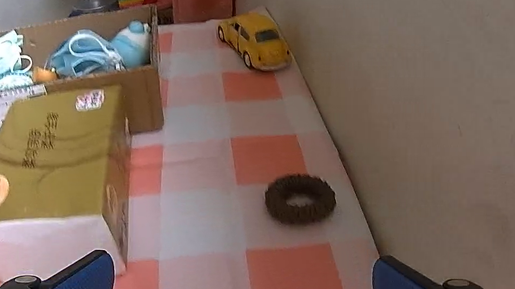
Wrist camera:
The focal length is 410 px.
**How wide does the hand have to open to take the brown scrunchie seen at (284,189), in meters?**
0.048 meters

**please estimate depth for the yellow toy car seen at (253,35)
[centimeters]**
40.9 centimeters

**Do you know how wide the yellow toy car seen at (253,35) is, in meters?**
0.052 meters

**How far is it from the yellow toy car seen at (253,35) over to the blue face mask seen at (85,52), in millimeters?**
182 millimeters

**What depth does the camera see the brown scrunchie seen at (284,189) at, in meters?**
0.275 meters

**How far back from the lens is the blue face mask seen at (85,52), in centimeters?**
29.8 centimeters

